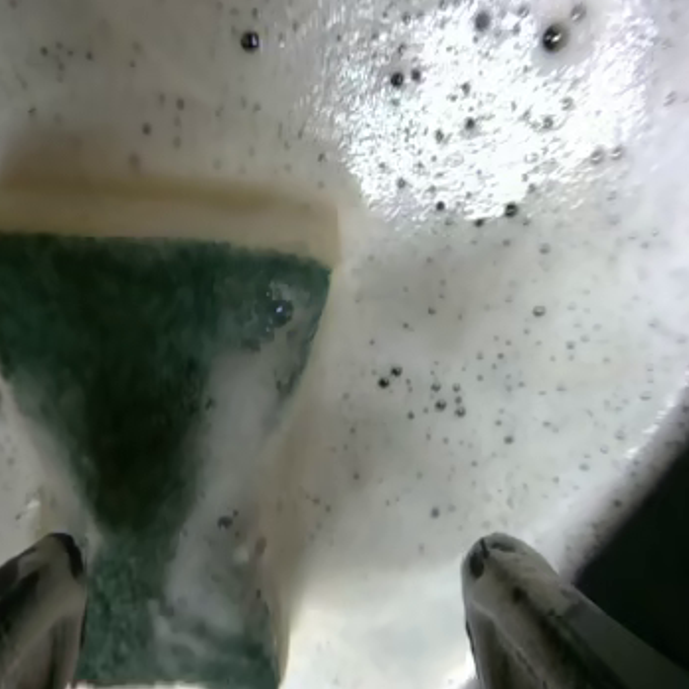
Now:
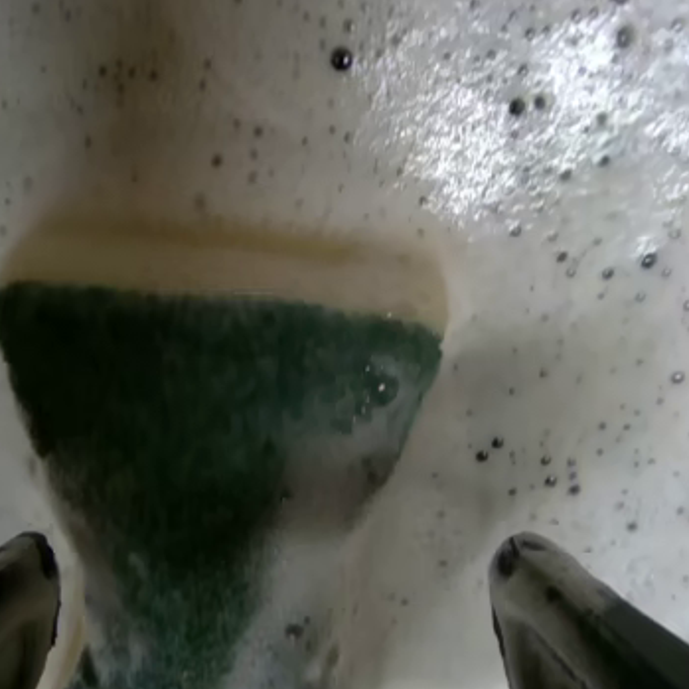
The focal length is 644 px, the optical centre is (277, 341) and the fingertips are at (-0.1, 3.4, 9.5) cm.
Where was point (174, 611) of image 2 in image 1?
[122, 504]
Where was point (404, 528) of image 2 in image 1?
[320, 441]
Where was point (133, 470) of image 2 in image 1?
[81, 385]
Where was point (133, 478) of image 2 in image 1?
[82, 392]
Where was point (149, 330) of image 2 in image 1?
[87, 266]
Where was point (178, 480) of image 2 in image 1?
[119, 392]
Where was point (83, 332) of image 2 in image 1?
[34, 270]
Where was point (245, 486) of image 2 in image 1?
[175, 396]
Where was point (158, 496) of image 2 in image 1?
[104, 405]
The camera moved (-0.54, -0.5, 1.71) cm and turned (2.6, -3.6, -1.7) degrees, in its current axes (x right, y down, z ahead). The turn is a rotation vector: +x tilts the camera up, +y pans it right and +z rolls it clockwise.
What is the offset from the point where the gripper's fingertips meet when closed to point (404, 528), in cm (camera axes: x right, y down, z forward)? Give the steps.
Same point in image 1: (320, 441)
Lens distortion: small
With the camera's turn undone = (320, 441) rotated by (-2.6, 3.6, 1.7) degrees = (358, 474)
Parallax in y = 474 - 528 = -54 px
Pixels from centre = 474 - 341 = 133 px
Depth = (focal length * move down - pixels from centre * move ahead) / parallax = (644 * (-0.5) - 133 * 1.71) / (-54) = (-322 - 227.43) / (-54) = -549.43 / (-54) = 10.2 cm
Right of the camera = (x - centre x) * depth / focal length = (404 - 277) * 10.2 / 644 = 2.0 cm
Down from the camera = (y - centre y) * depth / focal length = (528 - 341) * 10.2 / 644 = 3.0 cm
Offset = (right, down, depth) - fingertips = (2.0, 3.0, 10.2) - (-0.1, 3.4, 9.5) = (2.1, -0.4, 0.7) cm
Would closing now pinch that exact spot? maybe
